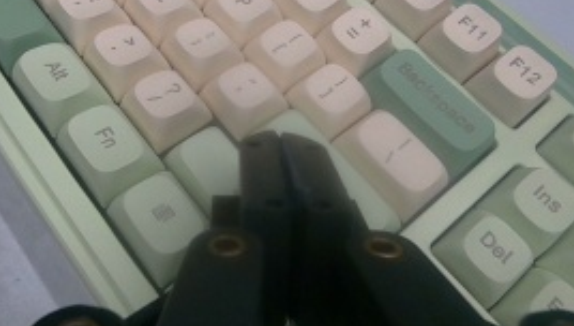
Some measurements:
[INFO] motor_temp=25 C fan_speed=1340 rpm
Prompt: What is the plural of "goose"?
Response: The plural of "goose" is "geese".

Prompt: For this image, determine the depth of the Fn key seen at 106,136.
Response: Maybe 0.107 m.

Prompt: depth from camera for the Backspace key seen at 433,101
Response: 0.128 m from the camera.

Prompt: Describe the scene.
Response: A black gripper is positioned over a computer keyboard, seen from close up. The keyboard has a pale green frame with a mix of cream and green keys. Part of a plain, light greyish surface is visible around it.

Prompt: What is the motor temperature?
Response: The motor temperature is 25 C.

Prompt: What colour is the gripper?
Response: The gripper is black.

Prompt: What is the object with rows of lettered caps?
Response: A computer keyboard.

